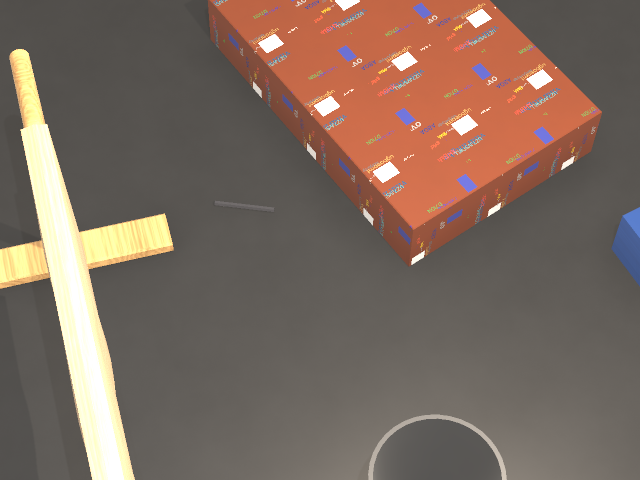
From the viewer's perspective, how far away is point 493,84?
1213 mm

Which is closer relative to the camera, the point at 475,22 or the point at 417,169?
the point at 417,169

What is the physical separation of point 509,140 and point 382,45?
0.13m

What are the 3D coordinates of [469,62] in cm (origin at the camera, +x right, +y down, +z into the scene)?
(11.9, -14.2, 122.4)

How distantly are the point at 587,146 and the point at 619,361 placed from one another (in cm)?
18.8

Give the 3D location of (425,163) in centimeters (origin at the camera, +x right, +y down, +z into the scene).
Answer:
(8.1, -5.9, 117.2)

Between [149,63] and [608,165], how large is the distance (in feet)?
1.28

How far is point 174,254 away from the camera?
1192mm

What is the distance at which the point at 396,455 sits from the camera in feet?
3.34

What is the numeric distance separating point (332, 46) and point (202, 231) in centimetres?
18.3

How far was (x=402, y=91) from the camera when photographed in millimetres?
1208

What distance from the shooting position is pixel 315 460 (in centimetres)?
110.3

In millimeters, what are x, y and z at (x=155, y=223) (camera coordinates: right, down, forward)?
(-128, -13, 1193)

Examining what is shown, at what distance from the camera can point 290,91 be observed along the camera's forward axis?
120.8 cm

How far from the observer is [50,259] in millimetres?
890

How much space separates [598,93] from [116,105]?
401 mm

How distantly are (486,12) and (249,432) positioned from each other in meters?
0.40

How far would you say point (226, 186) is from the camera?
1.23 m

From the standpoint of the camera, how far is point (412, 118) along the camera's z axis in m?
1.20
